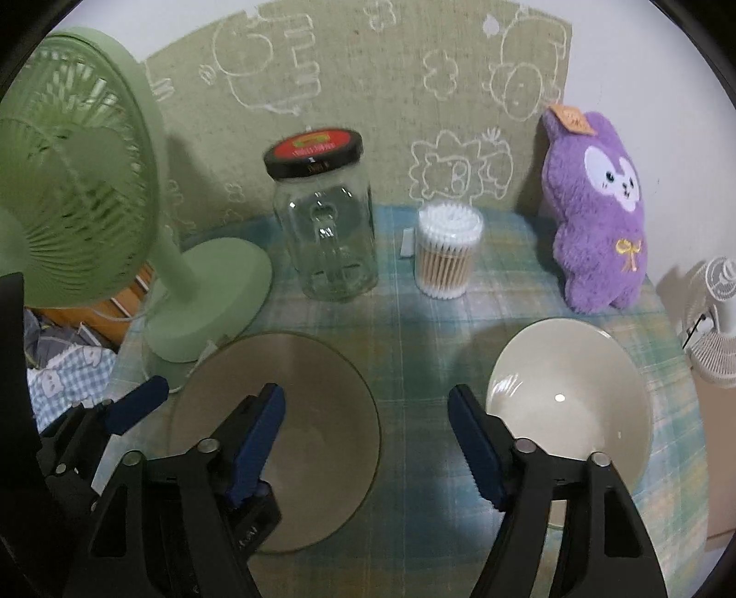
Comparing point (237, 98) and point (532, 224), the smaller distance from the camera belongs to point (237, 98).
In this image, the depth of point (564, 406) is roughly 15.9 cm.
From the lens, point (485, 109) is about 21.7 cm away.
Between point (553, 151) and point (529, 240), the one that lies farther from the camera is point (529, 240).
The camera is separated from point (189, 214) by 32.8 cm.
